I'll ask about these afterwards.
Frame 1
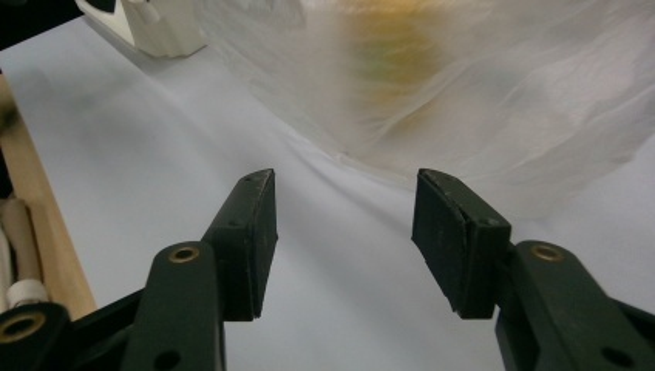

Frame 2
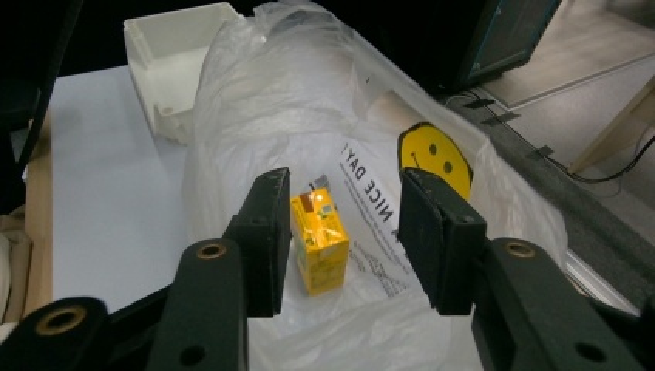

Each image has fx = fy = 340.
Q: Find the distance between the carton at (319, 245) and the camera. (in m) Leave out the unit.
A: 0.296
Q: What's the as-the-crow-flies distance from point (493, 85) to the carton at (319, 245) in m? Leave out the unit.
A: 1.941
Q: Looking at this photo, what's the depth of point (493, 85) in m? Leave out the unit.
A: 1.878
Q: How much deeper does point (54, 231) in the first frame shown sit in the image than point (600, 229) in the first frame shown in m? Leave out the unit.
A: 0.080
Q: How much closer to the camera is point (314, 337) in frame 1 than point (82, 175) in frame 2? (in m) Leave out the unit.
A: 0.278
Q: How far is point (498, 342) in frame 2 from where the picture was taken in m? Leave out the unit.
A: 0.064
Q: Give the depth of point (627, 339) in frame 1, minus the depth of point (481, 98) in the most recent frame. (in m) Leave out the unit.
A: -1.755
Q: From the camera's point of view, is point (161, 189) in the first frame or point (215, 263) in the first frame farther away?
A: point (161, 189) in the first frame
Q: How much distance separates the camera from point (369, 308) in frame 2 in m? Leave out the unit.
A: 0.366
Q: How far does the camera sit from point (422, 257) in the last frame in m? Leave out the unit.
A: 0.086
